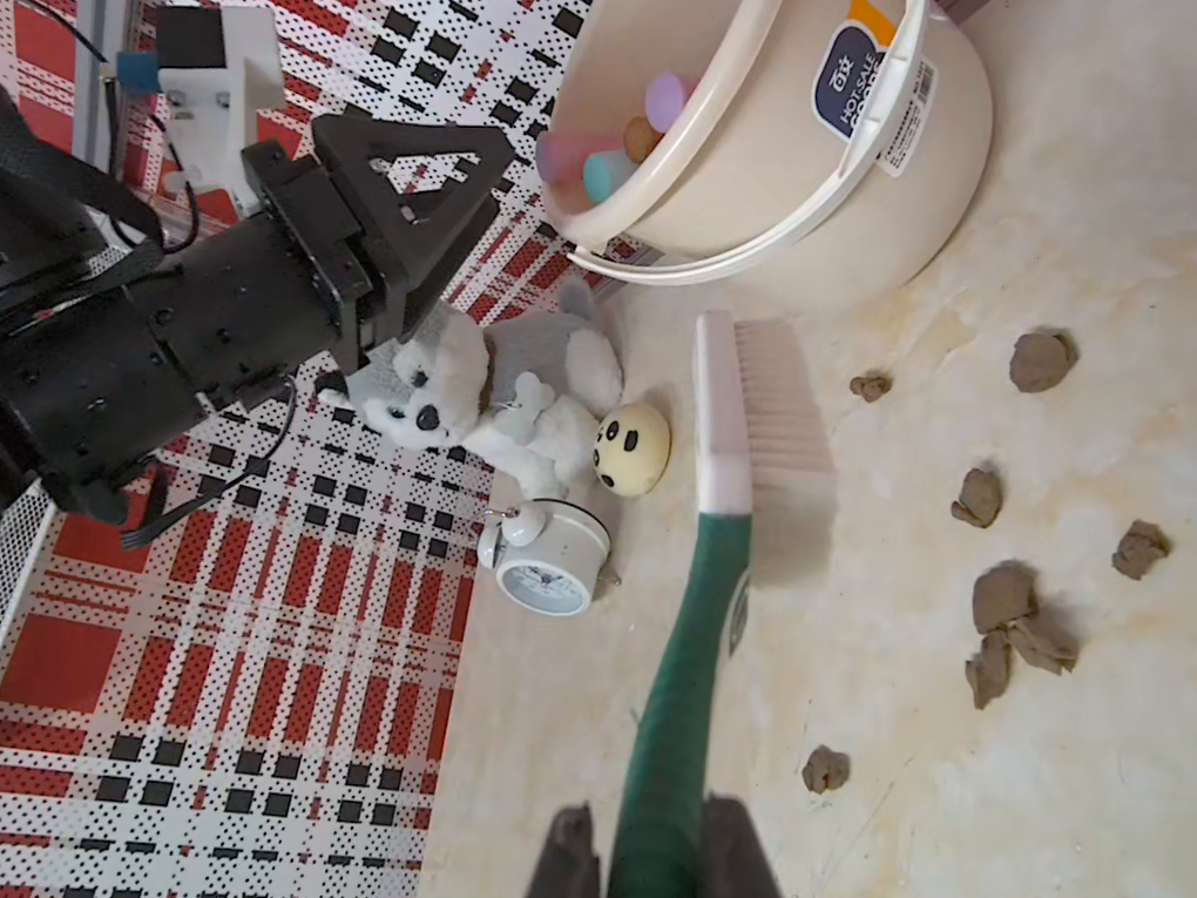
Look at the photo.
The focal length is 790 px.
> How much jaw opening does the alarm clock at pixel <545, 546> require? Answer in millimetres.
93
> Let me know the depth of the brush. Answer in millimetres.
166
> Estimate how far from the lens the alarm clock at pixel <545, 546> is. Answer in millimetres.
578
